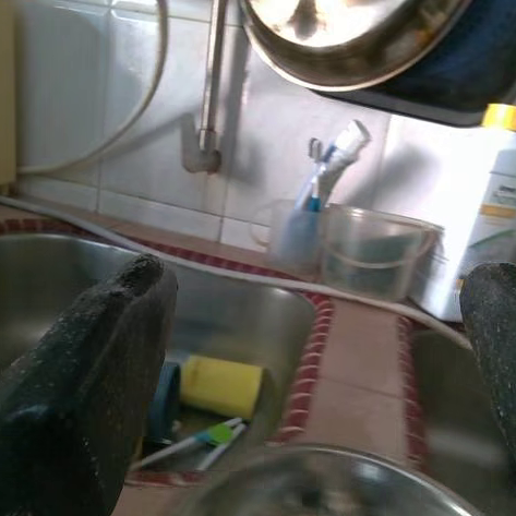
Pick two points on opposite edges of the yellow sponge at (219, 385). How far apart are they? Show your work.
Actual span ~ 6.0 cm
Opposite edges: (215, 413), (224, 361)
Span in the image = sqrt((224 - 215)**2 + (413 - 361)**2) = 53 px
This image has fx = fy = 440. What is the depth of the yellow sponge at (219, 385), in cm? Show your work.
Distance = focal length * actual span / span in the image = 440 * 6.0 / 53 = 49.8 cm
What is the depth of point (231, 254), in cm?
56.1
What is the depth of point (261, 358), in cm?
52.9
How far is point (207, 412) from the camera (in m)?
0.492
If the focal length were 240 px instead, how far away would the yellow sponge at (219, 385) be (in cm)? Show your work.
Distance = focal length * actual span / span in the image = 240 * 6.0 / 53 = 27.2 cm
